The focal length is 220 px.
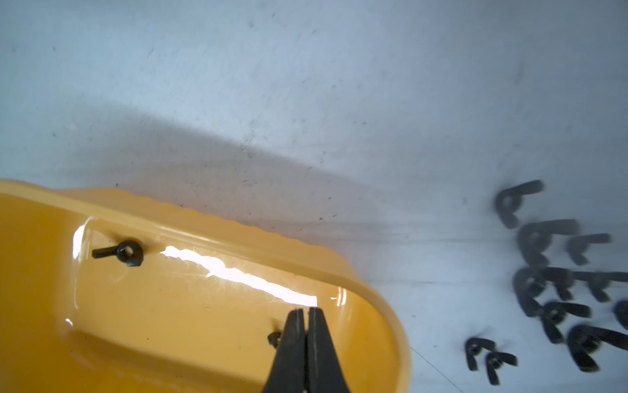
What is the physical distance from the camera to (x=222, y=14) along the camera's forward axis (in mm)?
143

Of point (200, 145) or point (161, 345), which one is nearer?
point (200, 145)

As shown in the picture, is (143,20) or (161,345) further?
(161,345)

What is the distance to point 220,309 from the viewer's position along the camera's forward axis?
0.171m

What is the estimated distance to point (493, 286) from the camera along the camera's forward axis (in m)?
0.170

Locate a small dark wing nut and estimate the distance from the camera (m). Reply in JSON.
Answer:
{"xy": [272, 338], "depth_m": 0.170}

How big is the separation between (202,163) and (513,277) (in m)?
0.246

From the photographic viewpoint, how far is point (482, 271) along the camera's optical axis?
168mm

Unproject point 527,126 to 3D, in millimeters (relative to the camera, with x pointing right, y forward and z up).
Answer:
(153, 153, 45)

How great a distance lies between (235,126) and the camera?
0.153m

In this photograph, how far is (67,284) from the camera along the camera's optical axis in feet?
0.550

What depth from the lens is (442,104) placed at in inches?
5.94

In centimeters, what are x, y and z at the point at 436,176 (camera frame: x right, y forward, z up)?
(9.2, 15.8, 1.3)

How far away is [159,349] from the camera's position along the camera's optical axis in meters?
0.176

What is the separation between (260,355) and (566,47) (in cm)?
29.9

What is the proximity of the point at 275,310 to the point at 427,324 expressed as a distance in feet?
0.397

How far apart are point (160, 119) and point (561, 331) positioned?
1.113 feet

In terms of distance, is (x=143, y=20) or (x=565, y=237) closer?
(x=143, y=20)
